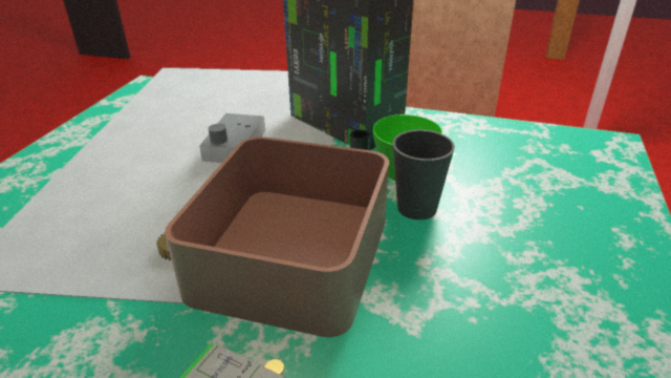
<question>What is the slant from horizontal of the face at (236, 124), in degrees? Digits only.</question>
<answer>0</answer>
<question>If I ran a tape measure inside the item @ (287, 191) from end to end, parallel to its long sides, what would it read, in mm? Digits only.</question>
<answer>211</answer>
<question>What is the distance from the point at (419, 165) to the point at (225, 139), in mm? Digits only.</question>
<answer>322</answer>
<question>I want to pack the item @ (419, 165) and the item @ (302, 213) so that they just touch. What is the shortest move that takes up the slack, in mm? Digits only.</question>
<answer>13</answer>
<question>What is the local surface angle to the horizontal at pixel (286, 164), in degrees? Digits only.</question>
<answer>90</answer>
